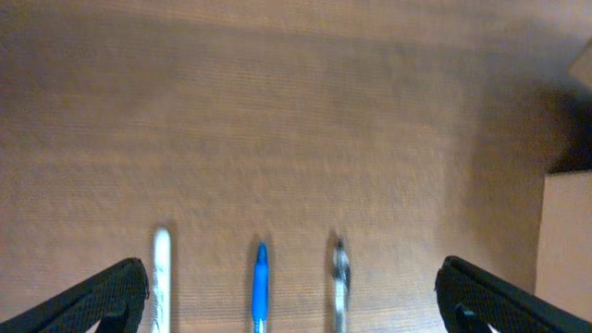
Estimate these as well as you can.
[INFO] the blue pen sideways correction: Left: 26 millimeters.
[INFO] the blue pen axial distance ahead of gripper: 99 millimeters.
